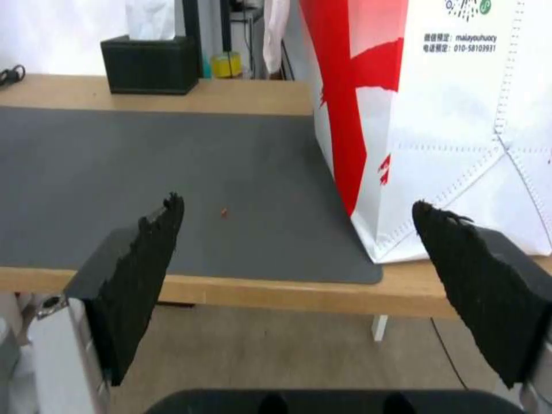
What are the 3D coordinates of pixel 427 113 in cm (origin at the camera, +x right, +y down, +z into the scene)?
(13.6, -6.3, 24.6)

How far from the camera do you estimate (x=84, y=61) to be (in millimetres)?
864

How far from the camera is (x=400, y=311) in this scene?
291mm

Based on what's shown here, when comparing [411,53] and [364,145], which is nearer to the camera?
[411,53]

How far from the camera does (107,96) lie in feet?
2.334

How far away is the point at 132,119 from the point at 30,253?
32.7 cm

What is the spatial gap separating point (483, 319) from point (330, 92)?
0.254 metres

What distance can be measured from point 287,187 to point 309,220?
0.070m

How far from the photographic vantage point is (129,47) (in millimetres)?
687

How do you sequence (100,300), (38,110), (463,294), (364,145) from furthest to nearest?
(38,110)
(364,145)
(463,294)
(100,300)

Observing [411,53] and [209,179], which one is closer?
[411,53]

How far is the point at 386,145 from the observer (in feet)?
0.842

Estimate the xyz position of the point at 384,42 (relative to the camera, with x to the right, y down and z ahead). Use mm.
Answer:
(91, -104, 232)

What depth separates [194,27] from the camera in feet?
3.044

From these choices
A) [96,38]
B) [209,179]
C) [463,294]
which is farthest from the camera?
[96,38]

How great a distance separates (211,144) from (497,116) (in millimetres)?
428

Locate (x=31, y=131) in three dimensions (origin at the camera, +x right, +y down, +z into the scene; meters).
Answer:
(-0.491, -0.115, 0.555)

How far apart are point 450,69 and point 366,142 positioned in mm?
82

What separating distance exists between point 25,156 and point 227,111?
1.246 ft

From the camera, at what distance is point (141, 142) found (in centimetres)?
52.6

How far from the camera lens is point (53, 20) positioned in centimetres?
82.7

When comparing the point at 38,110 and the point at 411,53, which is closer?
the point at 411,53

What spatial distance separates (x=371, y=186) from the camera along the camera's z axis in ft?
0.924
